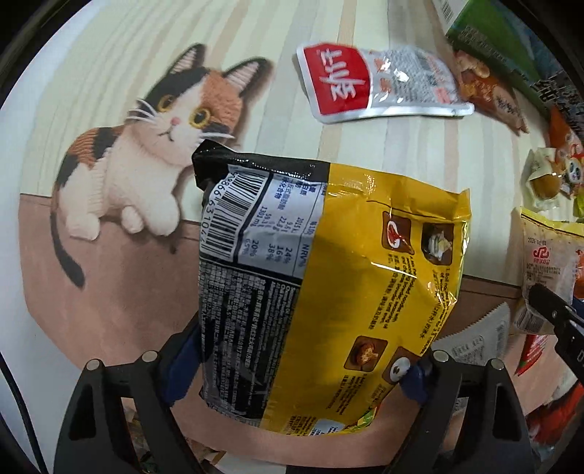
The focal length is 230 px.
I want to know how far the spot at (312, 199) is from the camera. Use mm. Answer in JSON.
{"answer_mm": 68}
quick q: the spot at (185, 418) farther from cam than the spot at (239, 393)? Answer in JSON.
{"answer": true}
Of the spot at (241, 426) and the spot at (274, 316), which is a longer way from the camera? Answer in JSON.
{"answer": "spot at (241, 426)"}
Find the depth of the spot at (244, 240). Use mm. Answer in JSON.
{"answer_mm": 64}
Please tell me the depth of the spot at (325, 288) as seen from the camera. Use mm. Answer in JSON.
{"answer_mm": 64}
